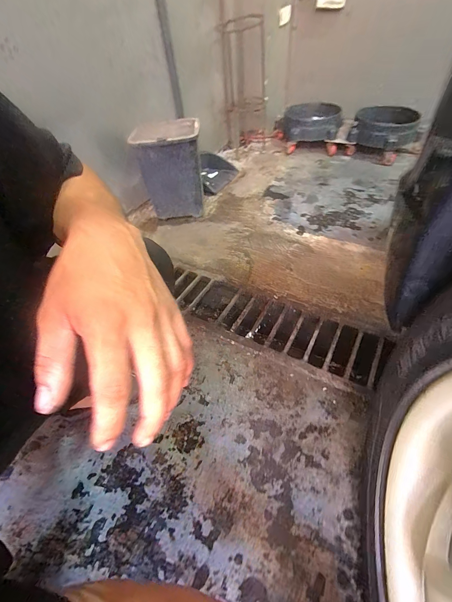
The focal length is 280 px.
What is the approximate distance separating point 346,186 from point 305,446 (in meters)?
1.089

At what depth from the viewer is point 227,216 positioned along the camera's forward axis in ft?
3.659

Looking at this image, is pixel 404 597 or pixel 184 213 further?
pixel 184 213

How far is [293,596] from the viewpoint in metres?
0.414

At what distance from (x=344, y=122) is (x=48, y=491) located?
1.735 m

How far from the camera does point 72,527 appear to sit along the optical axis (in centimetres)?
48.3

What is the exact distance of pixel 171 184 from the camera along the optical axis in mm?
1010

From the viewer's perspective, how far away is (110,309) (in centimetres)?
17.1

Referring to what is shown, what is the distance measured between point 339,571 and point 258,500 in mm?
148

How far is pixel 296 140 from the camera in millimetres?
1420

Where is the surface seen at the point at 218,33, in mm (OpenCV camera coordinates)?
(-31, -1126, 1162)

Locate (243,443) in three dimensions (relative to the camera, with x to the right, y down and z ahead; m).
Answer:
(0.035, 0.289, 0.559)

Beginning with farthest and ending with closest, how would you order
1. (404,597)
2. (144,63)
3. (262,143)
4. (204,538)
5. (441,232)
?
1. (262,143)
2. (144,63)
3. (204,538)
4. (404,597)
5. (441,232)

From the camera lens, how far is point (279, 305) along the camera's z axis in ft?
2.675

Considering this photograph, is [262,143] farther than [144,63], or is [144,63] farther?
[262,143]

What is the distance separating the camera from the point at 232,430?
57.8 cm

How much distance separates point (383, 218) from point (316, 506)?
3.143 feet

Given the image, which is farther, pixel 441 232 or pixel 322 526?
pixel 322 526

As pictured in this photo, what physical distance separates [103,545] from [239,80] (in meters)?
1.675

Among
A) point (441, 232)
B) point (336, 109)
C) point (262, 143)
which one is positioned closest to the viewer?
point (441, 232)

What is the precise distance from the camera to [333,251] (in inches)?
36.67

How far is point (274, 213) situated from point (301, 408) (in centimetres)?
77.1

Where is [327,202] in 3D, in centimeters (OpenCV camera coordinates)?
(41.2, -39.9, 112.0)
